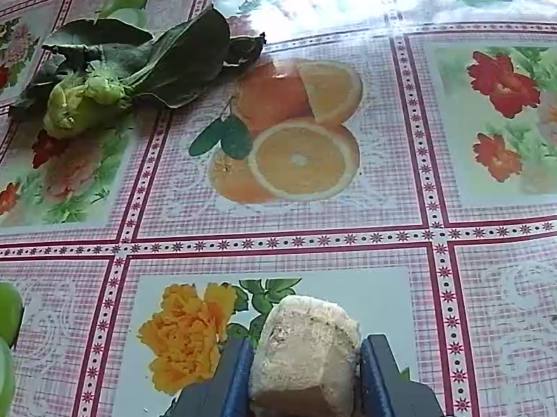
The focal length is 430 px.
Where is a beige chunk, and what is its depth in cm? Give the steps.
Location: (305, 356)
Opposite edges: (295, 415), (322, 301)
Apparent size = √((322 − 295)² + (415 − 301)²) = 117 px
Actual size ≈ 3.1 cm
Distance = focal length × actual size / apparent size = 430 × 3.1 / 117 = 11.4 cm
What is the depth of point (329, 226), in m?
0.162
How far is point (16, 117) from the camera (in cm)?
24.4
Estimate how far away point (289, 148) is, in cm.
18.7
